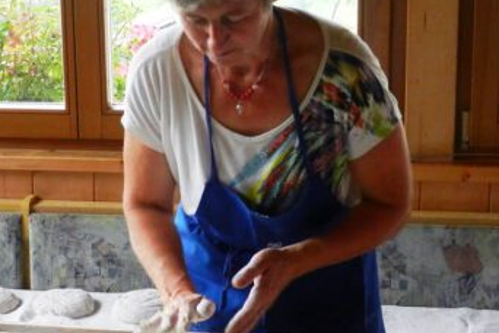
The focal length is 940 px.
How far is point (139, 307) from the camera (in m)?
2.715
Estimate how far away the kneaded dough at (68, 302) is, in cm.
276.6
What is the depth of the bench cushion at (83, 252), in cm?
295.3
